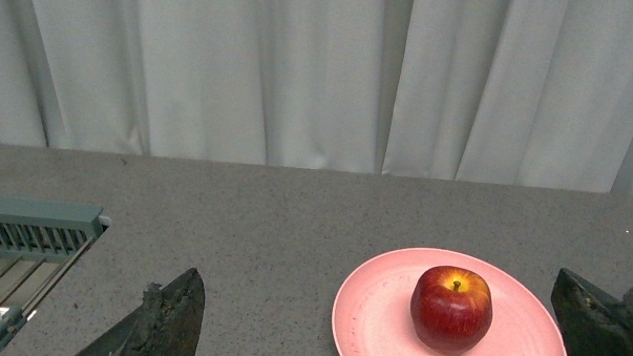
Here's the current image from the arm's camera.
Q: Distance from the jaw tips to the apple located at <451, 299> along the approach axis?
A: That'd be 207 mm.
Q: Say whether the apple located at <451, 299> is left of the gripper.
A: no
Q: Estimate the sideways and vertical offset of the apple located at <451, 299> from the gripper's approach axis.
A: You'd move 96 mm right and 196 mm down.
